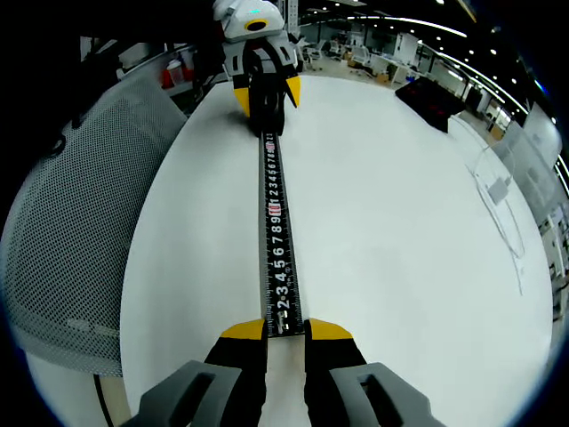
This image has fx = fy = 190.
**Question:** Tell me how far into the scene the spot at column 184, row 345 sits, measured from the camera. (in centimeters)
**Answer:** 11.0 centimeters

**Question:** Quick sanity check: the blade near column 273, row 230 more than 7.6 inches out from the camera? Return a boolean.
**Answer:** False

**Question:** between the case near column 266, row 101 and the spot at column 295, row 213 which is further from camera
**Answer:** The case near column 266, row 101

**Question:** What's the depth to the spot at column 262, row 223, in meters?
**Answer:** 0.160 meters

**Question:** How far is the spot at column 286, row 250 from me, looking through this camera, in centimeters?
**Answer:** 14.5 centimeters

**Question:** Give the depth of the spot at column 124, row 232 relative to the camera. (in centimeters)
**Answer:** 17.2 centimeters

